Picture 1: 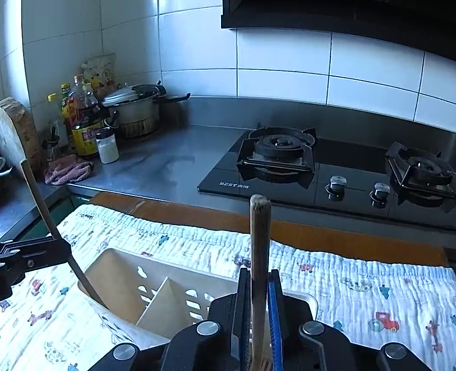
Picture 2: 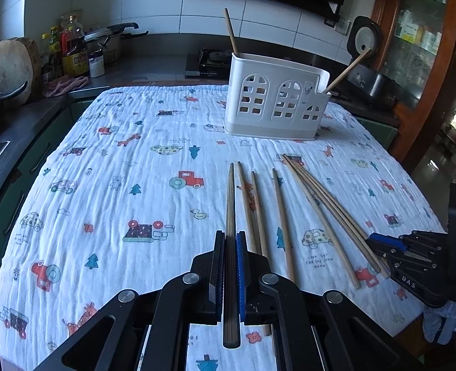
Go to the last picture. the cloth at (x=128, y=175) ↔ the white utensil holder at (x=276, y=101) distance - 269 millimetres.
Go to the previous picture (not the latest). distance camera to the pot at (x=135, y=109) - 915 millimetres.
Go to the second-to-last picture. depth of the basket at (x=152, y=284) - 240 millimetres.
